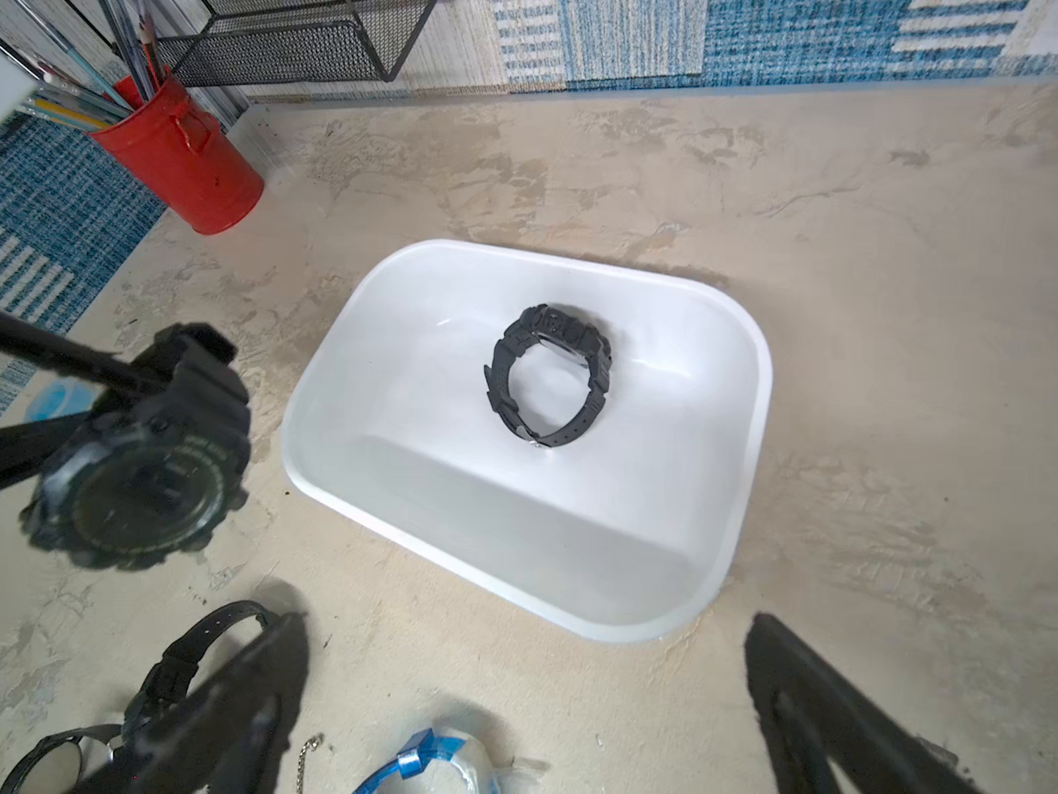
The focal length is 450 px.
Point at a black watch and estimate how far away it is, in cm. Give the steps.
Pixel: (545, 323)
Edge pixels: (518, 436), (578, 319)
Span in pixels = √((578 - 518)² + (436 - 319)²) = 131 px
Physical span ≈ 7.5 cm
Depth = focal length · physical span / span in pixels = 450 · 7.5 / 131 = 25.8 cm
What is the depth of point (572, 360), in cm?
30.1
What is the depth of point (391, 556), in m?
0.279
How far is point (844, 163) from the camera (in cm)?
32.3
